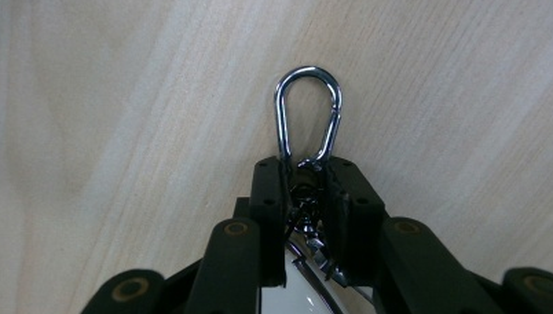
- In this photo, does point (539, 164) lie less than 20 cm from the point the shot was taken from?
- yes
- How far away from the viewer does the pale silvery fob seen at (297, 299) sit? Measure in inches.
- 3.7 in
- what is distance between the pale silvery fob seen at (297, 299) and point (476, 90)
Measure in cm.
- 9.2 cm
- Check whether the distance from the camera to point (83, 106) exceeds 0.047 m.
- yes
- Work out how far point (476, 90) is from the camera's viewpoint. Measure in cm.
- 10.0 cm
